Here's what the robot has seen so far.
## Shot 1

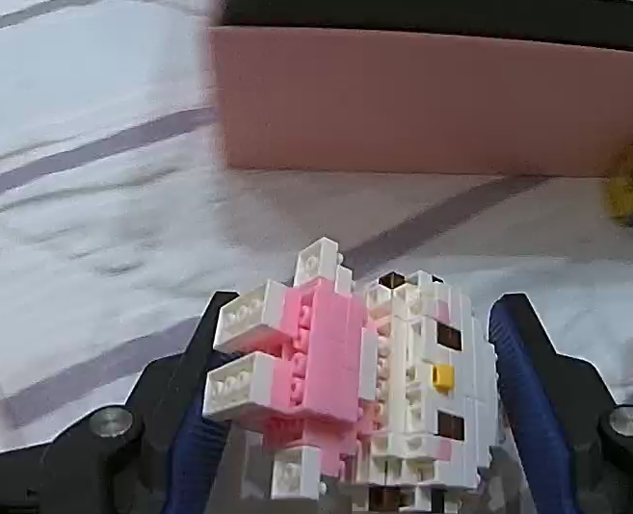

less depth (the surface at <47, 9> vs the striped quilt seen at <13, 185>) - the striped quilt seen at <13, 185>
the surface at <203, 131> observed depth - 156 millimetres
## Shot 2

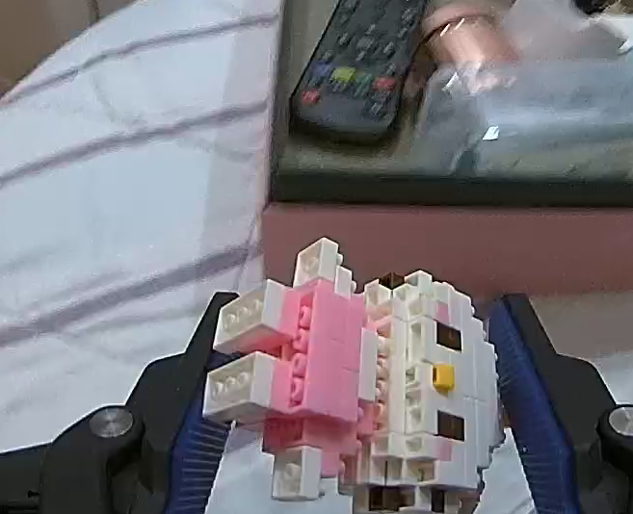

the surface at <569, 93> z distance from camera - 179 millimetres
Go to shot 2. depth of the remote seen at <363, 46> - 253 millimetres
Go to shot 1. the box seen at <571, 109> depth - 132 millimetres
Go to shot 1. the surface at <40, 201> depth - 141 millimetres
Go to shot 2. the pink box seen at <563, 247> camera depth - 179 millimetres
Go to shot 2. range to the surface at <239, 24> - 289 millimetres
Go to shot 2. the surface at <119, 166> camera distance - 226 millimetres
